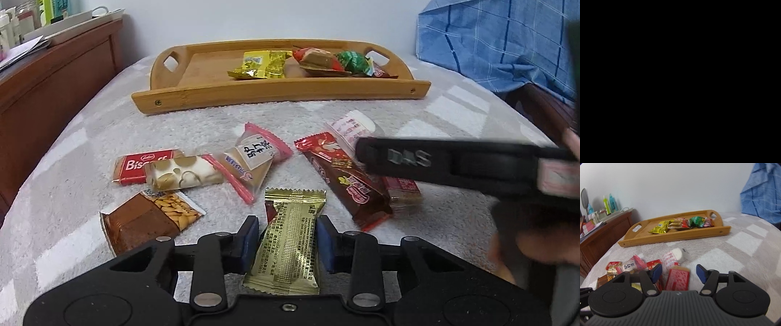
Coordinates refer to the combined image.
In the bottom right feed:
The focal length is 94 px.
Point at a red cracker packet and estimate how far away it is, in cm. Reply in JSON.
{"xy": [678, 280], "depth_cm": 14.3}
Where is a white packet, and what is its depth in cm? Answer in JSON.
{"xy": [673, 255], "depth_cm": 18.9}
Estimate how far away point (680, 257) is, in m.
0.186
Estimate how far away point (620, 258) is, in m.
0.253
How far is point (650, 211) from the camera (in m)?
0.667
